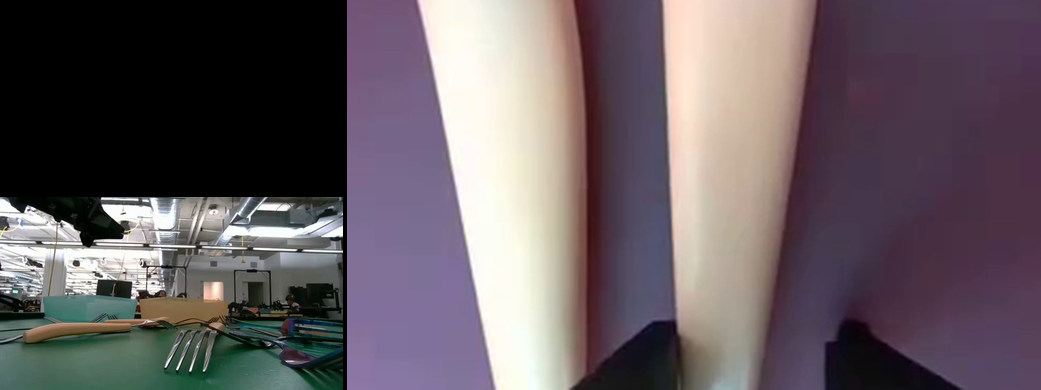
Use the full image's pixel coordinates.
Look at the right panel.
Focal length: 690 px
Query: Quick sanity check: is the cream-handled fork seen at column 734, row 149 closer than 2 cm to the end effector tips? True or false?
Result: False.
